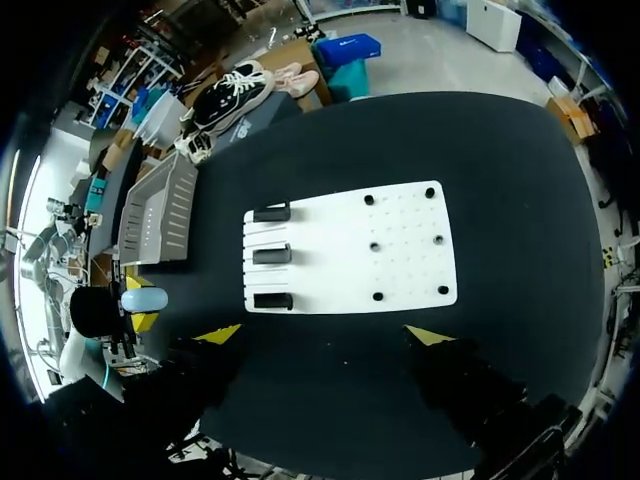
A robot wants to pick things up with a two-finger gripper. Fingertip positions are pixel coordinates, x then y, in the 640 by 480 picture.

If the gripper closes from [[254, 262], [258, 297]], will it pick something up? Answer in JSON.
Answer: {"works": false, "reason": "finger_hits_object"}

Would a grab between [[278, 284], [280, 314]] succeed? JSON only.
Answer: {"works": true}

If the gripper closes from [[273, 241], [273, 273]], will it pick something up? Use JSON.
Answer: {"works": true}

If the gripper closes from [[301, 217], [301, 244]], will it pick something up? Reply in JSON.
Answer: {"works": false, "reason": "finger_hits_object"}

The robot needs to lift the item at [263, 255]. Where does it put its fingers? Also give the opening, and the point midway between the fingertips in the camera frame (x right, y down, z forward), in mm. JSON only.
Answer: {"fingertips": [[278, 241], [280, 271]], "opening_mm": 42, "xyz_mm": [-63, 8, 289]}

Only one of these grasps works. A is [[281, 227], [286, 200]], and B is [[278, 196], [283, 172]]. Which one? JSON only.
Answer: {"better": "A", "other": "misses"}

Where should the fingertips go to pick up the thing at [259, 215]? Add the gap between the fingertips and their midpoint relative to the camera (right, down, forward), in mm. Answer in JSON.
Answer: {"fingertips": [[276, 202], [277, 230]], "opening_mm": 42, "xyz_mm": [-69, -51, 299]}

